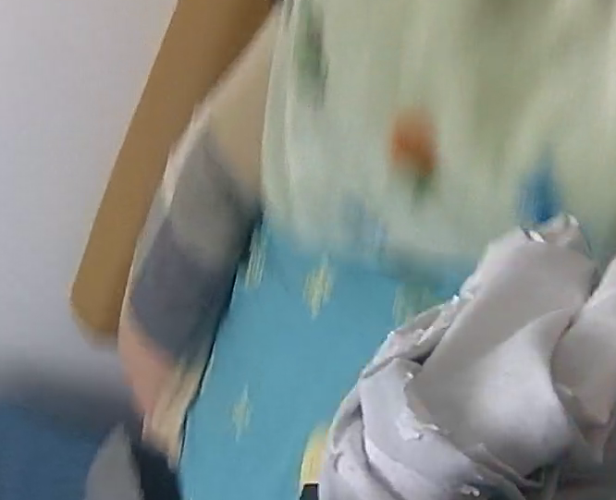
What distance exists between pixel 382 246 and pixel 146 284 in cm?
51.4

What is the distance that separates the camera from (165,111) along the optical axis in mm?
1112

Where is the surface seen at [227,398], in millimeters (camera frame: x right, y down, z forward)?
(-109, 198, 909)

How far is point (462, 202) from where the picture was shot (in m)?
0.382

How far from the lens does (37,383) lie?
1415 mm

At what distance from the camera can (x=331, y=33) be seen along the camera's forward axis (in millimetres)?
430

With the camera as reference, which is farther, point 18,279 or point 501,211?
point 18,279

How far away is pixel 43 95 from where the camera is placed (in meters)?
1.124

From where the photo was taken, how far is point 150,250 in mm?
946

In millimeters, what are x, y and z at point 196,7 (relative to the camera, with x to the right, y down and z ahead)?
(-185, -399, 1068)

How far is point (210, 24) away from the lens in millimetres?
1061

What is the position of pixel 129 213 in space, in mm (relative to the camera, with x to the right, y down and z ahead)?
(-306, -67, 1160)

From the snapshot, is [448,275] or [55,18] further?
[55,18]

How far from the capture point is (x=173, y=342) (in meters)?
0.923

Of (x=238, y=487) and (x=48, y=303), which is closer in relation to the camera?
(x=238, y=487)

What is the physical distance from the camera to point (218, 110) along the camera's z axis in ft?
2.967

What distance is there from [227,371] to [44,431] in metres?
0.559

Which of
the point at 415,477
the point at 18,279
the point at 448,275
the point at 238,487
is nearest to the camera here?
the point at 415,477

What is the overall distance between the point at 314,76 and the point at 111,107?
786 millimetres

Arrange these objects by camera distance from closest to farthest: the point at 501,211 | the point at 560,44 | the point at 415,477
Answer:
the point at 415,477 < the point at 560,44 < the point at 501,211

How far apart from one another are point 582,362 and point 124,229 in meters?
1.125

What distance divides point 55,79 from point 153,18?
195 mm

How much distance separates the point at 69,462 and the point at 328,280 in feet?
2.702
